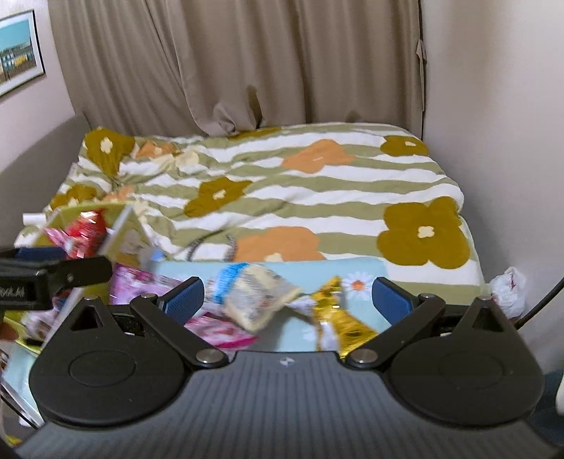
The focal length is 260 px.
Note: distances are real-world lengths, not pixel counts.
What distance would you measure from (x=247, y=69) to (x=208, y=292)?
1178mm

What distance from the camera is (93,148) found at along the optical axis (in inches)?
42.09

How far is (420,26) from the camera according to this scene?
0.942 m

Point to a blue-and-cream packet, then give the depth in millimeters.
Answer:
(250, 293), 301 millimeters

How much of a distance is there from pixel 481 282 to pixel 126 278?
0.757 meters

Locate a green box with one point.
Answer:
(122, 233)

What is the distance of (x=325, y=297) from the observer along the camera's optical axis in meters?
0.309

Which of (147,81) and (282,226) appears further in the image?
(147,81)

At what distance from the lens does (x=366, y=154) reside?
0.985m

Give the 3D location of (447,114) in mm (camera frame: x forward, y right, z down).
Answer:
(952, 727, -456)

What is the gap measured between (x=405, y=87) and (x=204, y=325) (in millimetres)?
1424

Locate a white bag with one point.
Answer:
[508, 286]

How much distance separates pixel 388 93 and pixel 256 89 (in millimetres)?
697

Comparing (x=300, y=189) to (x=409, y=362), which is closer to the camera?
(x=409, y=362)

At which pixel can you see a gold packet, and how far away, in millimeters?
[338, 318], 282 millimeters

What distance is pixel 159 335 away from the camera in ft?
0.217

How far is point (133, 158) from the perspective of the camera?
1147 millimetres

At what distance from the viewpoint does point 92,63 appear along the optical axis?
3.607ft

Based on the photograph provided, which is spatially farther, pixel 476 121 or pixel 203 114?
pixel 203 114

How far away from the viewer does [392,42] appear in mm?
1037

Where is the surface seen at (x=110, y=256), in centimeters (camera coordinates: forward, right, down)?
(33.4, -26.8, 6.1)

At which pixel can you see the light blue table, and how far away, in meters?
(367, 272), 0.385 meters
